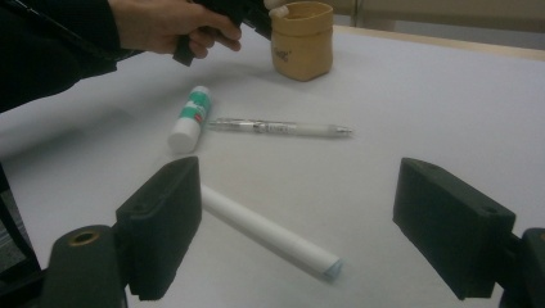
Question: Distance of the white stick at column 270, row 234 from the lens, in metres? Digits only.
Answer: 0.182

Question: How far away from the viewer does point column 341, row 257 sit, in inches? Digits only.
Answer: 6.8

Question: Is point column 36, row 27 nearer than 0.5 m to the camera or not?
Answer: Yes

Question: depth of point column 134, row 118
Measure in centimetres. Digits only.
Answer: 33.7

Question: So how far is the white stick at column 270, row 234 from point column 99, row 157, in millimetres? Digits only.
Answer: 207

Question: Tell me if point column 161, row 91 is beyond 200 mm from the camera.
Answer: Yes

